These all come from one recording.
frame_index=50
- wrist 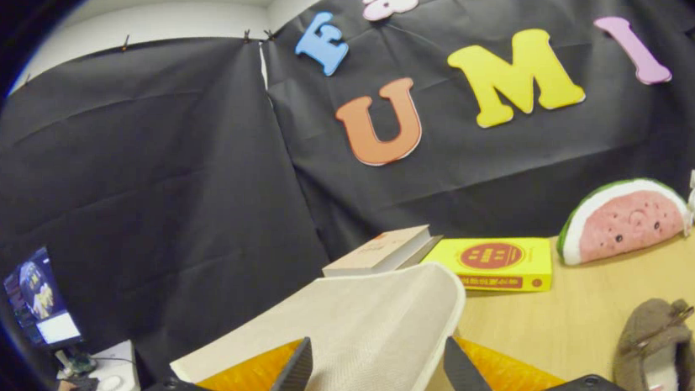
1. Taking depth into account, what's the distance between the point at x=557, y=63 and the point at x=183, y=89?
1.352 m
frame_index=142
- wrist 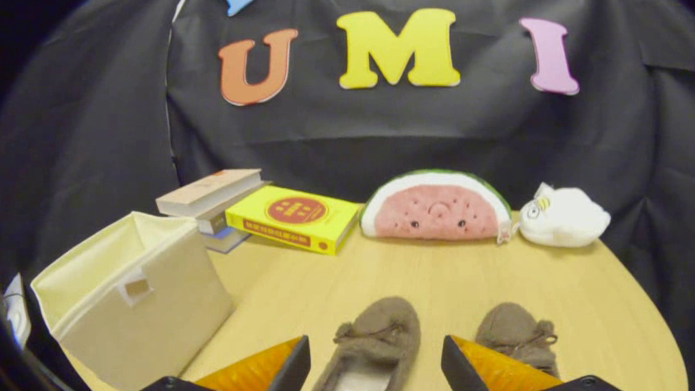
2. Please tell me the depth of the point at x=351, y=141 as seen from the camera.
0.820 m
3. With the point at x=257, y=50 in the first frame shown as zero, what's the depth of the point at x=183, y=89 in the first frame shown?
-0.250 m
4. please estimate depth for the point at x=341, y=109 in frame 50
1.013 m
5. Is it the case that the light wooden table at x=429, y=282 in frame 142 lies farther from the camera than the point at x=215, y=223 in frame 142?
no
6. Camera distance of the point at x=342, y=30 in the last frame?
0.707 m
